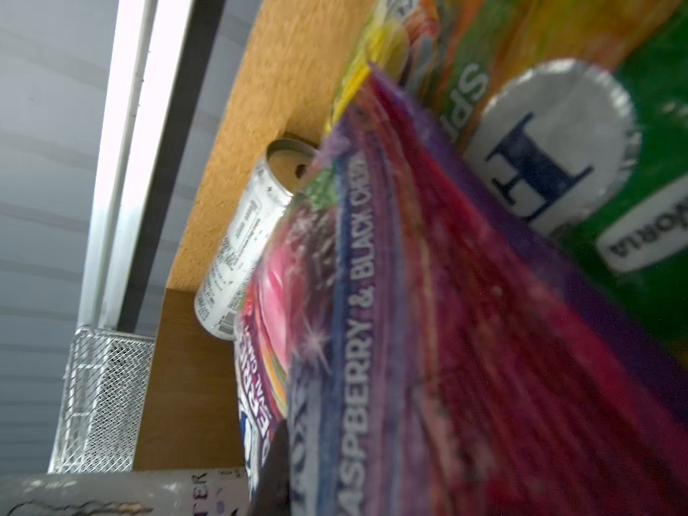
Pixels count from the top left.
point column 165, row 358 depth estimate	25.1 cm
farther from lens, point column 518, row 190 or point column 241, row 295	point column 241, row 295
depth at point column 289, row 515	6.3 cm
point column 646, row 202 camera distance	6.6 cm
depth at point column 650, row 253	6.8 cm
